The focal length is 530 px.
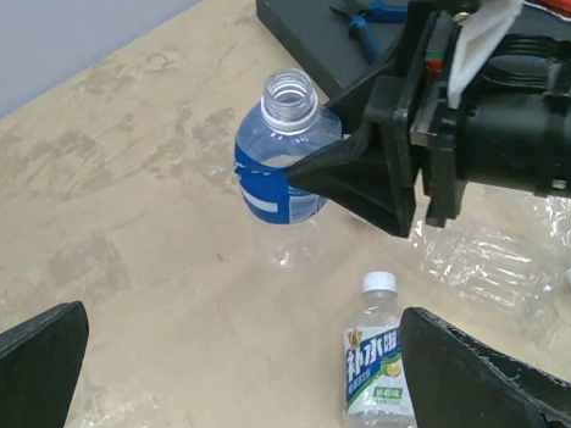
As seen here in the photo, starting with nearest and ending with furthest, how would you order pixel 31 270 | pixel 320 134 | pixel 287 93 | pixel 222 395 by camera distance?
pixel 287 93 < pixel 320 134 < pixel 222 395 < pixel 31 270

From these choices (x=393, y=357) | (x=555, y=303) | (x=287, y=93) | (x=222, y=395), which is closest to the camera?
(x=287, y=93)

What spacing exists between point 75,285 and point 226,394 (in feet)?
0.645

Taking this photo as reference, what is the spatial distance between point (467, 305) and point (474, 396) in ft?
1.458

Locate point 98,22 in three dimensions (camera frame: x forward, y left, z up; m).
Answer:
(0.655, 0.235, 0.240)

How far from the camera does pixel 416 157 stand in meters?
0.230

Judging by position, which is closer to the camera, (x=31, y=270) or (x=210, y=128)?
(x=31, y=270)

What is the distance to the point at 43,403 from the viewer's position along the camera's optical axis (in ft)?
0.382

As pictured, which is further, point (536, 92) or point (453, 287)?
point (453, 287)

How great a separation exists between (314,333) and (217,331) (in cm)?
9.4

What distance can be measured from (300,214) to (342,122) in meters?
0.069

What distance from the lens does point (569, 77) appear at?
21.6cm

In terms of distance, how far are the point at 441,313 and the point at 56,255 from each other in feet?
1.318

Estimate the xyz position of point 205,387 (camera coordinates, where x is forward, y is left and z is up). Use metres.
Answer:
(0.486, 0.075, -0.162)

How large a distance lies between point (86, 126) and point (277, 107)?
1.412 ft

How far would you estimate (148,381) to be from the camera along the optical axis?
490mm

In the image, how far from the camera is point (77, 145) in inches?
24.51

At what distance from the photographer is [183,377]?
19.31 inches

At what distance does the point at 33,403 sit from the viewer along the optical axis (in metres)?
0.112

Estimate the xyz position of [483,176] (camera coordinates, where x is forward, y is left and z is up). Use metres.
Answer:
(0.238, -0.088, 0.017)

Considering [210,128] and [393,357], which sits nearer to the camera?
[393,357]

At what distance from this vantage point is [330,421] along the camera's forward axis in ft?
1.536

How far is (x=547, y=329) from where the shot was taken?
50.1 centimetres
